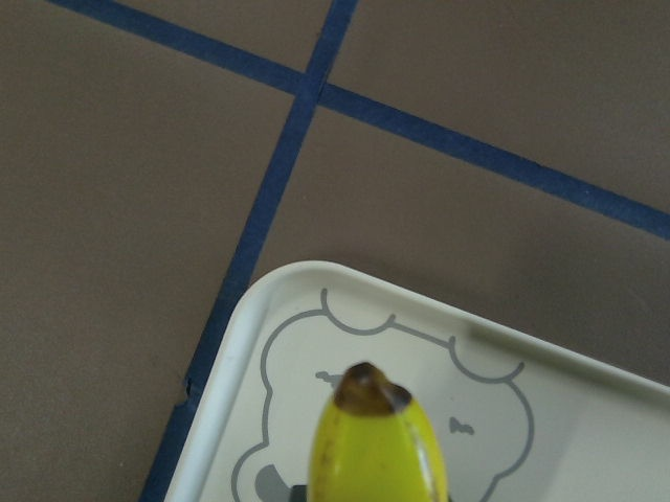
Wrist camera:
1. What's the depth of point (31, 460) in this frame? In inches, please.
7.9 inches
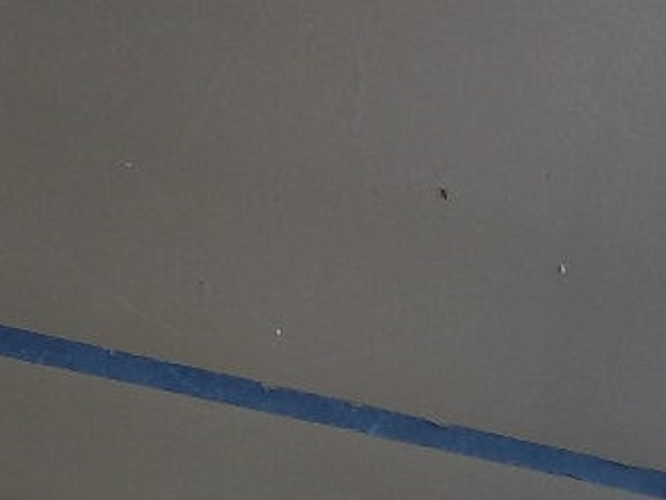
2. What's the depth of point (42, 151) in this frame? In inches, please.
12.4 inches
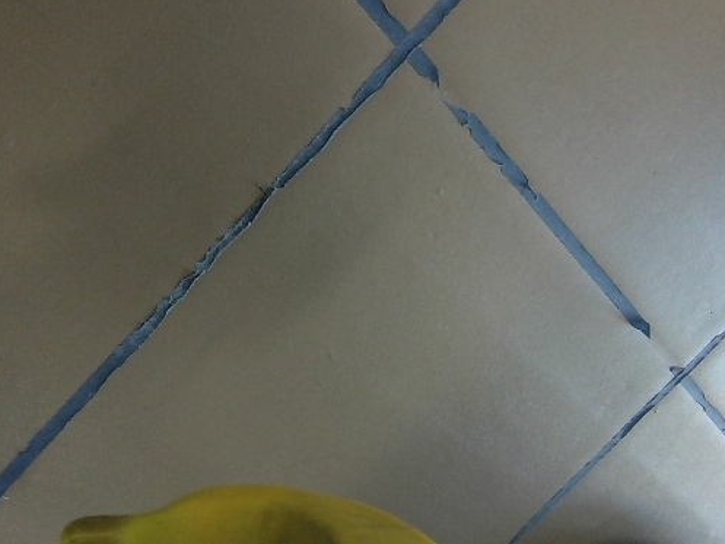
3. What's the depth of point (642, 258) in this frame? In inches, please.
19.8 inches
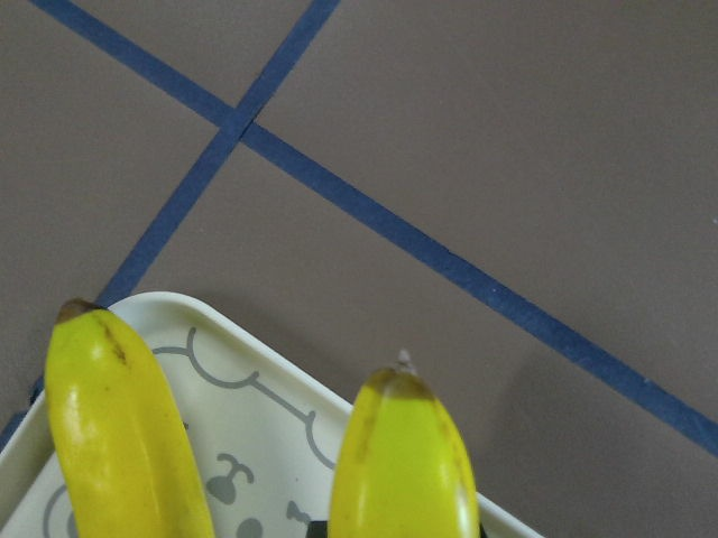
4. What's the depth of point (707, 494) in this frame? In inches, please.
7.0 inches
